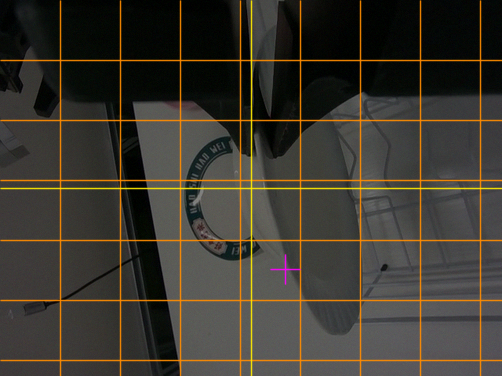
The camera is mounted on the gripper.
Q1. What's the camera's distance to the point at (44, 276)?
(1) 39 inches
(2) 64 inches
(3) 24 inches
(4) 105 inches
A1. 3

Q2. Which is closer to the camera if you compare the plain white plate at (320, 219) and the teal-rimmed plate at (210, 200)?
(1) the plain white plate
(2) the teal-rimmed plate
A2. 1

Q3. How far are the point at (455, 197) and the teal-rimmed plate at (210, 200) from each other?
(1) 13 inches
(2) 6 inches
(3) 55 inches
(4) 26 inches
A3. 1

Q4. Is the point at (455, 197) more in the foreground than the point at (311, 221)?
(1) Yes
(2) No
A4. 2

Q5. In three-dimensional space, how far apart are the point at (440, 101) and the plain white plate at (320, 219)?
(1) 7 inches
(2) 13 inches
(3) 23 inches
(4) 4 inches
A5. 1

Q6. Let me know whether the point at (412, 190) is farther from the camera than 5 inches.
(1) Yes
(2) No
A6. 1

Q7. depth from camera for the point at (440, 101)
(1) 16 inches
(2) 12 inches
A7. 2

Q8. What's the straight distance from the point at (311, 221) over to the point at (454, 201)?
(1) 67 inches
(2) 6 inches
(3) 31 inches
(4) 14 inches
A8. 2

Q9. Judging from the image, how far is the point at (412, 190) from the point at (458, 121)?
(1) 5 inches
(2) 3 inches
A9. 2

